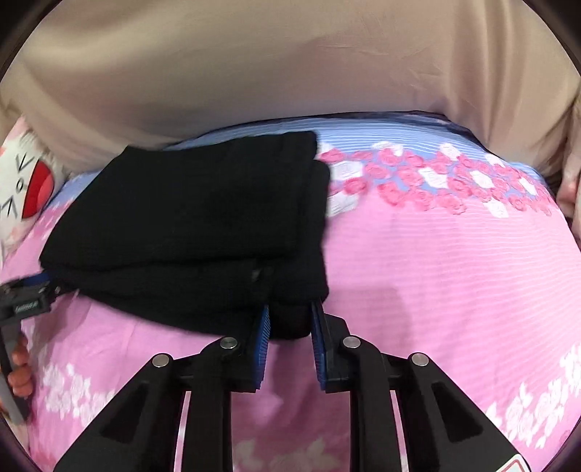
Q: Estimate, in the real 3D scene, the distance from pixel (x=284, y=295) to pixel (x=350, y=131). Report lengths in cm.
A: 25.7 cm
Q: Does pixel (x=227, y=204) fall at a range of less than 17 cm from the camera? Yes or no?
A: Yes
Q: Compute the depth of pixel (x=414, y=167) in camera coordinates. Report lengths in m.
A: 0.215 m
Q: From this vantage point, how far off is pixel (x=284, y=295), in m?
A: 0.109 m
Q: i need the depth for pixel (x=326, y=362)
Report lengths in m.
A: 0.071 m
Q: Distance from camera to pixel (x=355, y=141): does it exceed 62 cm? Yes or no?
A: No
